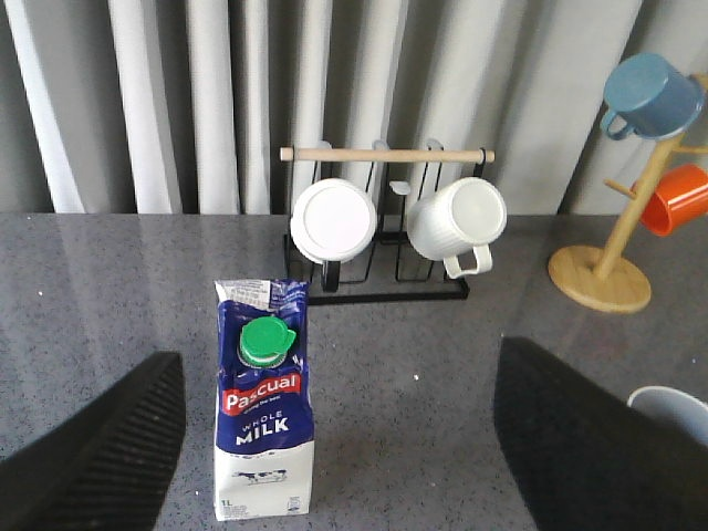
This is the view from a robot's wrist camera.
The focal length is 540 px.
Width across the cup at x=456, y=221, please. Give it in mm.
117 millimeters
What is the Euclidean distance between the wooden mug tree at x=593, y=276 and the cup at x=456, y=221, in mm?
279 millimeters
Compare the depth of the wooden mug tree at x=593, y=276 and the cup at x=456, y=221. Which is farther?
the wooden mug tree
